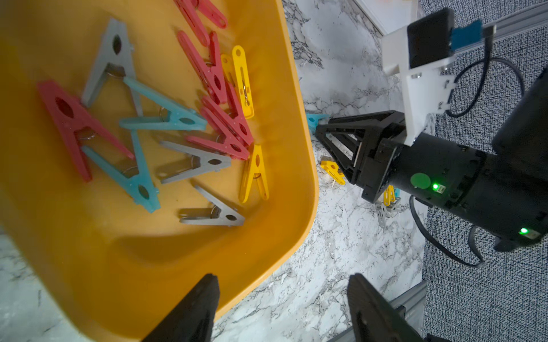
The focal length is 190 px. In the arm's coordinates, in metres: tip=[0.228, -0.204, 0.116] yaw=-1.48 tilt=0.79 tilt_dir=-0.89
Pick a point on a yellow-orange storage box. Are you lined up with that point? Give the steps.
Yellow-orange storage box: pixel (308, 177)
Going straight down, the gripper lands at: (207, 229)
Offset right in the image ≈ 0.070 m
Offset up in the image ≈ 0.043 m
Image right, in the arm's axes = (cos(yaw), sin(yaw)) = (cos(-1.48), sin(-1.48)) = (0.091, -0.996)
Image up, in the arm's axes = (-sin(yaw), cos(yaw)) = (0.996, 0.091)
Move = offset right × image right + offset up × image up = 0.070 × (0.091, -0.996) + 0.043 × (0.996, 0.091) = (0.049, -0.066) m
New position = tip + move = (0.228, -0.204) + (0.049, -0.066) = (0.277, -0.270) m
Length of the move = √(0.049² + (-0.066)²) = 0.082 m
Lined up (within 0.02 m)? 0.082 ≥ 0.02, so no
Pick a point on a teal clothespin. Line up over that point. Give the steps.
Teal clothespin: pixel (312, 119)
Going straight down, the gripper lands at: (207, 229)
Offset right in the image ≈ 0.139 m
Offset up in the image ≈ 0.108 m
Image right, in the arm's axes = (cos(yaw), sin(yaw)) = (cos(-1.48), sin(-1.48)) = (0.091, -0.996)
Image up, in the arm's axes = (-sin(yaw), cos(yaw)) = (0.996, 0.091)
Move = offset right × image right + offset up × image up = 0.139 × (0.091, -0.996) + 0.108 × (0.996, 0.091) = (0.120, -0.129) m
New position = tip + move = (0.228, -0.204) + (0.120, -0.129) = (0.348, -0.333) m
Length of the move = √(0.120² + (-0.129)²) = 0.176 m
Lined up to begin with (within 0.02 m)? 0.176 ≥ 0.02, so no
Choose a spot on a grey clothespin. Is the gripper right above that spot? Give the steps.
Grey clothespin: pixel (384, 211)
Going straight down, the gripper lands at: (207, 229)
Offset right in the image ≈ 0.345 m
Offset up in the image ≈ -0.037 m, after correcting for the viewing angle (in raw pixels, the point is above the landing spot)
Image right, in the arm's axes = (cos(yaw), sin(yaw)) = (cos(-1.48), sin(-1.48)) = (0.091, -0.996)
Image up, in the arm's axes = (-sin(yaw), cos(yaw)) = (0.996, 0.091)
Move = offset right × image right + offset up × image up = 0.345 × (0.091, -0.996) + (-0.037) × (0.996, 0.091) = (-0.005, -0.347) m
New position = tip + move = (0.228, -0.204) + (-0.005, -0.347) = (0.223, -0.551) m
Length of the move = √((-0.005)² + (-0.347)²) = 0.347 m
Lined up (within 0.02 m)? 0.347 ≥ 0.02, so no
